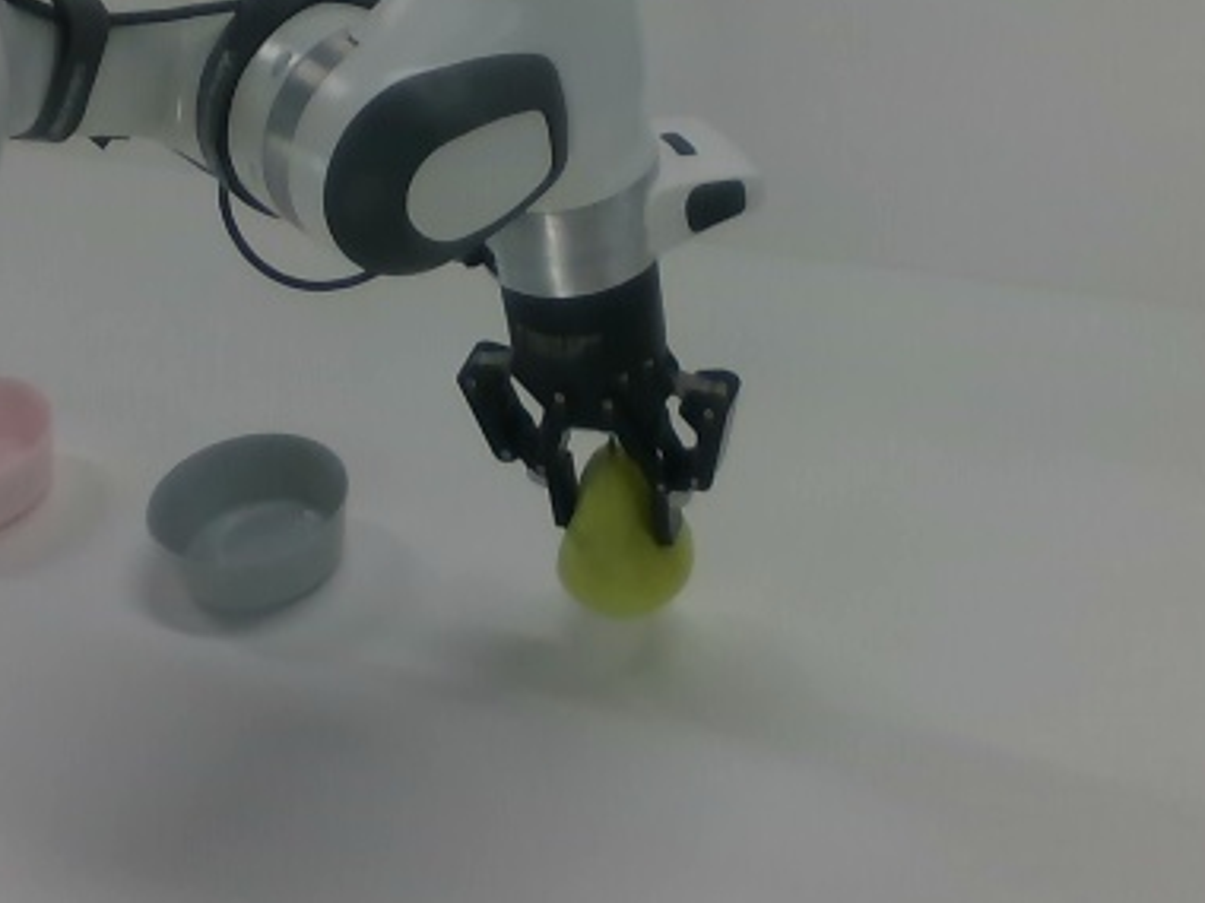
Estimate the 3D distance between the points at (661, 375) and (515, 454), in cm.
10.4
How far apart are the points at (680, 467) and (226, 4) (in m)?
0.320
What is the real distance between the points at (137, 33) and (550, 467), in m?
0.319
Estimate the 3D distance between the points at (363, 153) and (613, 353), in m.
0.197
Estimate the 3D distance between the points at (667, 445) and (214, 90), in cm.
30.4
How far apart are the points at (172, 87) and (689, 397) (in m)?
0.286
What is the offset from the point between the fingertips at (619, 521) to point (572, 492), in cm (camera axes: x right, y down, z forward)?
-2.4, -1.4, 0.6
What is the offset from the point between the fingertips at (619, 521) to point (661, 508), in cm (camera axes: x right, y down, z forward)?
1.7, -1.0, -3.5
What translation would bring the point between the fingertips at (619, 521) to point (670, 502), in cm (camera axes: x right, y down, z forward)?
2.2, -1.3, -3.4
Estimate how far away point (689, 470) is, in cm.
93.1
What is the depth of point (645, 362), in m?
0.901
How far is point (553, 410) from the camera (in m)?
0.931
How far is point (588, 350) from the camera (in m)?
0.877
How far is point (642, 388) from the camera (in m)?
0.910
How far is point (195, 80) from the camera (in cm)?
80.5
